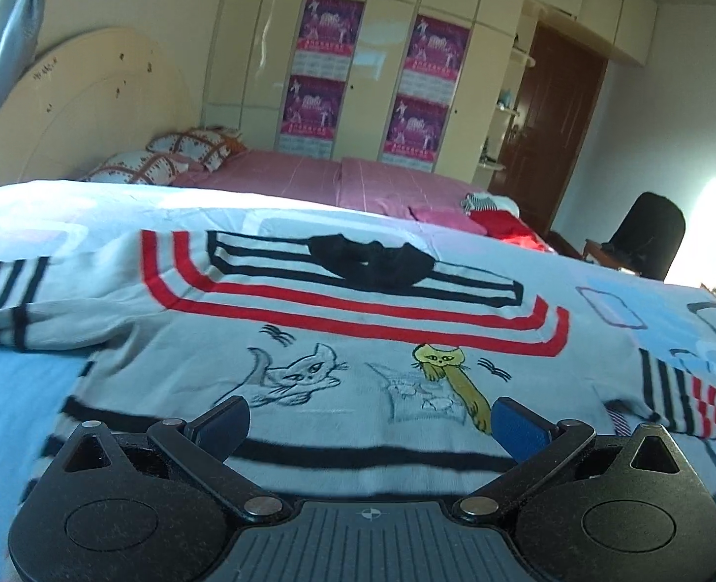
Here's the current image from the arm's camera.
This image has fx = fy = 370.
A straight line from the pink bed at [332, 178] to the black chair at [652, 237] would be 2.27 meters long.
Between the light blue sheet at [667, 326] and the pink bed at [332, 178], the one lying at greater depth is the pink bed.
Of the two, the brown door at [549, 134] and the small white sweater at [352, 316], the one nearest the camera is the small white sweater.
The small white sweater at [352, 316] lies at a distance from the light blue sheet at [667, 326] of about 0.56 meters.
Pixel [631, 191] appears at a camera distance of 2.40 meters.
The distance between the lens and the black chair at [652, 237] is 2.03 meters.
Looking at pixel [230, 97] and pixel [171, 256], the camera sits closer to pixel [171, 256].
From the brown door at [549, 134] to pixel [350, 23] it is 2.06 meters.
